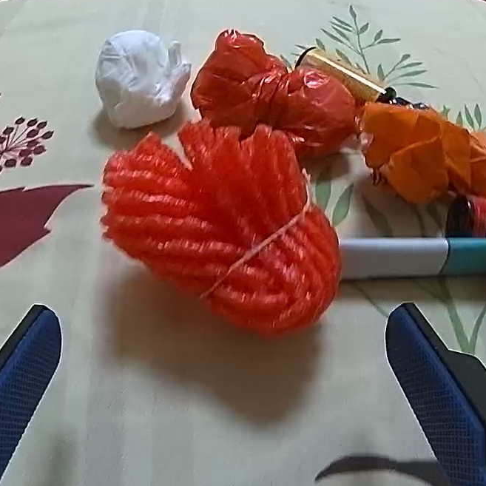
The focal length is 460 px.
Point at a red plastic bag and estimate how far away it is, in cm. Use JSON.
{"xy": [268, 90], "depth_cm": 19.4}
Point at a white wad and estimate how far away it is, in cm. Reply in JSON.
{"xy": [137, 77], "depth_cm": 20.3}
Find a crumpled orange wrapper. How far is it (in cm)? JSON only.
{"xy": [438, 157], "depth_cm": 16.0}
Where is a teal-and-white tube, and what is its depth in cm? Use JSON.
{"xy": [430, 257], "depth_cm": 15.0}
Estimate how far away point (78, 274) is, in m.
0.164
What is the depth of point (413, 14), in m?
0.326
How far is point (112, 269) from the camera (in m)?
0.166
